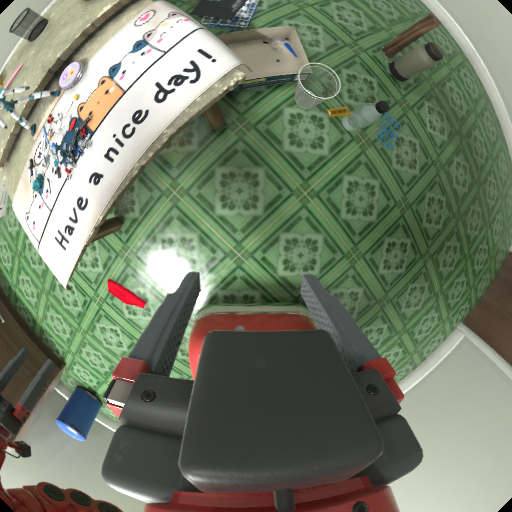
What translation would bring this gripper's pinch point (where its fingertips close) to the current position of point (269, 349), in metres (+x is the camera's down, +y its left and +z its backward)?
(-0.001, -0.007, 0.125)

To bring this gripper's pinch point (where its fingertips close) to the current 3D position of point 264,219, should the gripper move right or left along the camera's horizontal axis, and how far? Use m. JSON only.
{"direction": "right", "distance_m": 0.031}

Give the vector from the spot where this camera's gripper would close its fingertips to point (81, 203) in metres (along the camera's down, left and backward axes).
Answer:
(-0.128, 0.350, -0.151)

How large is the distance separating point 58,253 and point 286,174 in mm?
680

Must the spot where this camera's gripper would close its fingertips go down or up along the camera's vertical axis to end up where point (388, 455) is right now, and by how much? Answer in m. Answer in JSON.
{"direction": "down", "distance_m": 0.027}

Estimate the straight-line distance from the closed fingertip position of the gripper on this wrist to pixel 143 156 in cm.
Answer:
30.9

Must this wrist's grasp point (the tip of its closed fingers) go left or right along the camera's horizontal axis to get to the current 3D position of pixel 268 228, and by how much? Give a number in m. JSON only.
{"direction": "right", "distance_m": 0.045}

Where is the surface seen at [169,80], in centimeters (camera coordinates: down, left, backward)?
(-30.9, 15.2, -26.2)

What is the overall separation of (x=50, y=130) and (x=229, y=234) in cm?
61.4

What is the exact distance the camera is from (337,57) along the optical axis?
491mm

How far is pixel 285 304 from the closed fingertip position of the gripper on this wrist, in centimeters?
59.7

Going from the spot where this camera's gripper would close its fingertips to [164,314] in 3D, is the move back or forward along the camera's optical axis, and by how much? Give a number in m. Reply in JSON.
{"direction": "back", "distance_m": 0.065}

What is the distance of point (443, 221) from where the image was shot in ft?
2.329

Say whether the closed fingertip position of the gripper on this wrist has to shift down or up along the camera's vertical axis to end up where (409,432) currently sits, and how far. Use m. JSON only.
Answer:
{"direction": "down", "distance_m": 0.026}

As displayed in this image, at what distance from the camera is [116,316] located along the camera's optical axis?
0.772 m

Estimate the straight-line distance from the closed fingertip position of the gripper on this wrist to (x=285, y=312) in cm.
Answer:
55.3

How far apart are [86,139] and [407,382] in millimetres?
1908

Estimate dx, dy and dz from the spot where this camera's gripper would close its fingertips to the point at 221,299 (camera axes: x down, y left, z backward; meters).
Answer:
(0.139, 0.123, -0.596)

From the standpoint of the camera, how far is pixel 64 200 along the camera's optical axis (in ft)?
1.022

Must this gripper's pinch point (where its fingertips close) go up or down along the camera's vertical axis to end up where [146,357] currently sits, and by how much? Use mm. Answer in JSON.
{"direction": "down", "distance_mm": 20}
